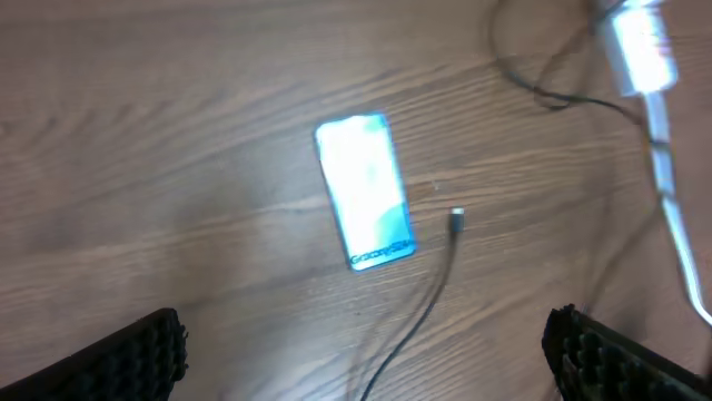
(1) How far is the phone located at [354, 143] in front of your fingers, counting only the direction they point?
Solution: About 30.6 cm
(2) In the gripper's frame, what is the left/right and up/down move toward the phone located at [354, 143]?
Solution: 0.3 cm left and 4.3 cm down
